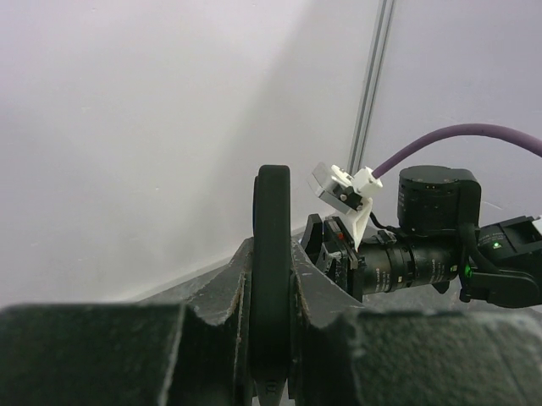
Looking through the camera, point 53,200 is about 48.2 centimetres away.
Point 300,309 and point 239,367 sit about 1.8 centimetres from each other.
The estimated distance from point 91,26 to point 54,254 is 33.8 centimetres.
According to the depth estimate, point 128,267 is 60.8 centimetres from the camera.
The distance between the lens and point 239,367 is 6.5 centimetres.
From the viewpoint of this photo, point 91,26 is 43.5 centimetres away.
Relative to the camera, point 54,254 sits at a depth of 51.1 centimetres.
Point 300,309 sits 7.5 centimetres from the camera.
